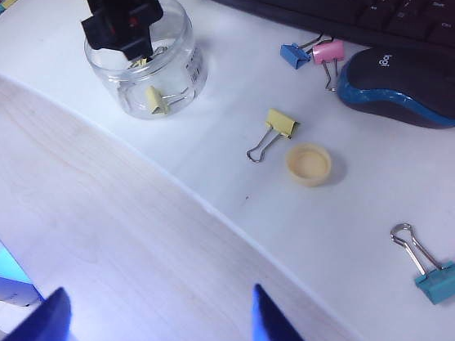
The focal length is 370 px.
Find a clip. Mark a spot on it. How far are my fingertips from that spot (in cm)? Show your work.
Where the fingertips would meet: pixel (163, 290), depth ≈ 9.6 cm
Clip: pixel (278, 122), depth ≈ 31.1 cm
Ahead = object depth - fingertip depth = 31.1 - 9.6 = 21.5 cm
Right of the fingertips ≈ 7.6 cm
Down from the fingertips ≈ -5.7 cm
Straight-line distance = sqrt(ahead^2 + right^2 + down^2) = sqrt(21.5^2 + 7.6^2 + (-5.7)^2) = 23.5 cm
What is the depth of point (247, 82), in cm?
35.4
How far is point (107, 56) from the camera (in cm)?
31.7
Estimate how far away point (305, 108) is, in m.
0.321
